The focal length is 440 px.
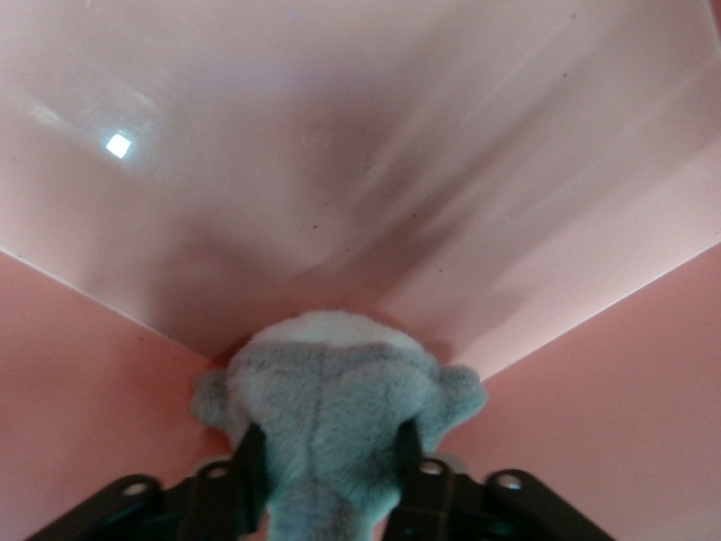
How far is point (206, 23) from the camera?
0.12 m

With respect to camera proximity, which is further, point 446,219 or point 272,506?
point 446,219

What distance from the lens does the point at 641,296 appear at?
0.20m

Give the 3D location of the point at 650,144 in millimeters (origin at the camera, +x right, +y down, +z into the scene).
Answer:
(101, -45, 152)

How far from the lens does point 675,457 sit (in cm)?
16.0

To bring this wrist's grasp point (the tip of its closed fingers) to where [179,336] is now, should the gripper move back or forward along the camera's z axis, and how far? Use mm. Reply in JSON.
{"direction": "forward", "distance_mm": 23}

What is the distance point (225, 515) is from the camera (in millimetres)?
91

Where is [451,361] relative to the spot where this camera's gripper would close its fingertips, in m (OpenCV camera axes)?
(0.054, -0.016, 0.051)

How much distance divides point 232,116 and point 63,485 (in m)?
0.12

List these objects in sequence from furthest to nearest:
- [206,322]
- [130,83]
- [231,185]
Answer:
1. [206,322]
2. [231,185]
3. [130,83]

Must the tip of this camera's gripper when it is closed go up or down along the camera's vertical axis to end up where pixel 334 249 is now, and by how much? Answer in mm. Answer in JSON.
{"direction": "up", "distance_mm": 68}

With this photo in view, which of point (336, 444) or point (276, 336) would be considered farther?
point (276, 336)

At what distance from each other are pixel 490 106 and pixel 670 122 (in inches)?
2.57

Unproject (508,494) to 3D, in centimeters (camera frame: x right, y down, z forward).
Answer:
(3.4, 5.2, 10.2)

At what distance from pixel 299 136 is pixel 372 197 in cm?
3.3

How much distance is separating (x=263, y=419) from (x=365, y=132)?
0.317 feet

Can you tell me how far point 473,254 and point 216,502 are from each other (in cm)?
12.4

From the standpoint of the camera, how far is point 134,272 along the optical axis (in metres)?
0.16

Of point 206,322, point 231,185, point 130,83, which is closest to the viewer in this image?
point 130,83

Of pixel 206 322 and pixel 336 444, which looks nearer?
pixel 336 444

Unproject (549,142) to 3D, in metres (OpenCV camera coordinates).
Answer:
(0.063, -0.044, 0.148)

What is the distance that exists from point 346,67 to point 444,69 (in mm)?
29

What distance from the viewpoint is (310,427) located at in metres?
0.13

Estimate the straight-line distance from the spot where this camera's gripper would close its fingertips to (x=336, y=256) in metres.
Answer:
0.07

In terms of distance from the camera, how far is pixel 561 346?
0.21m

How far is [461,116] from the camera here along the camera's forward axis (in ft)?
0.46

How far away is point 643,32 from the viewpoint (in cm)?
12.8
